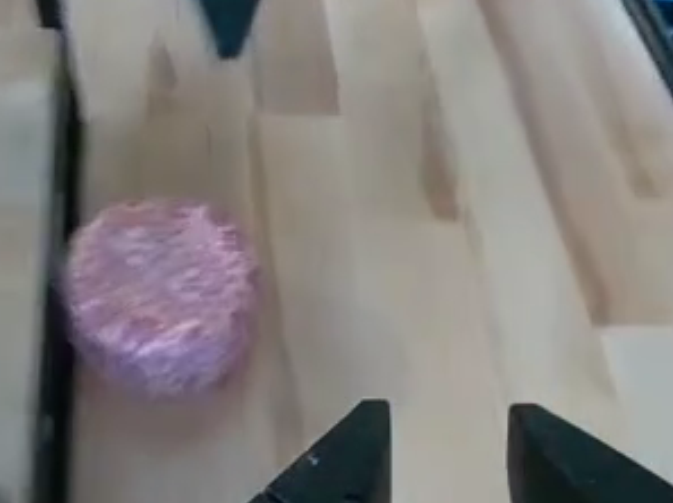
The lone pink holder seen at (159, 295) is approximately 6cm in width.
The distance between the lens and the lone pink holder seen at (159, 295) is 23cm.
